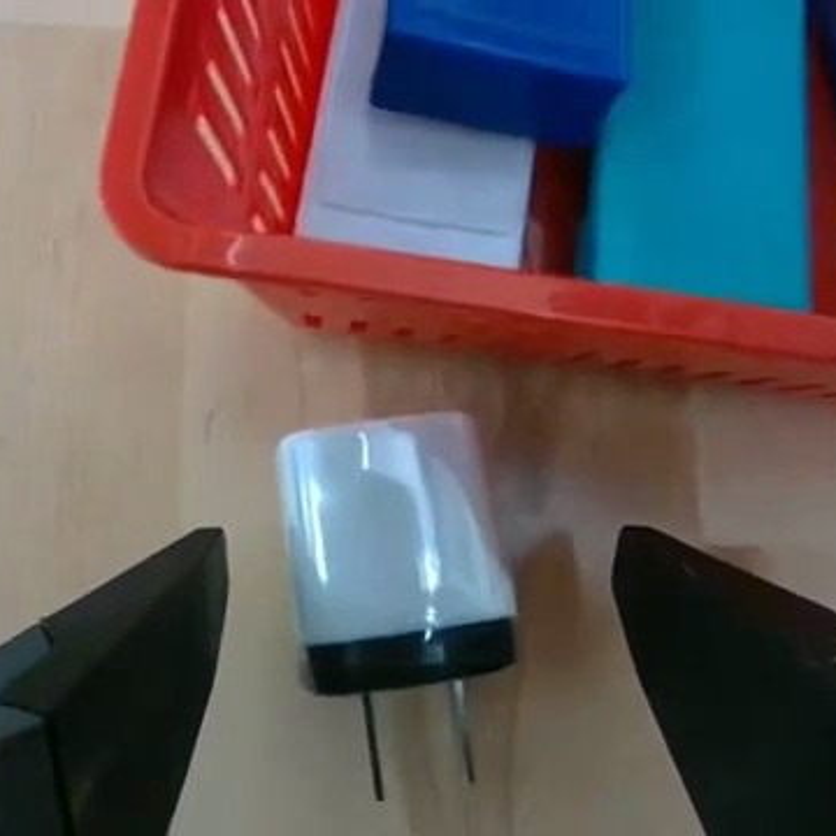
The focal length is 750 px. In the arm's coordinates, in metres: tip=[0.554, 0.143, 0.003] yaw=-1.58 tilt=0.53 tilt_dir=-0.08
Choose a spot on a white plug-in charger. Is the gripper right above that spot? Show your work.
White plug-in charger: at (386, 546)
Spot straight below the gripper: (426, 555)
Offset right in the picture ≈ -0.007 m
Offset up in the picture ≈ 0.000 m
Picture right, in the arm's axes = (cos(yaw), sin(yaw)) = (cos(-1.58), sin(-1.58)) = (-0.009, -1.000)
Picture up, in the arm's axes = (-sin(yaw), cos(yaw)) = (1.000, -0.009)
Move = offset right × picture right + offset up × picture up = -0.007 × (-0.009, -1.000) + 0.000 × (1.000, -0.009) = (0.000, 0.007) m
New position = tip + move = (0.554, 0.143) + (0.000, 0.007) = (0.554, 0.150) m
Length of the move = √(0.000² + 0.007²) = 0.007 m
Lined up (within 0.02 m)? 0.007 < 0.02, so yes
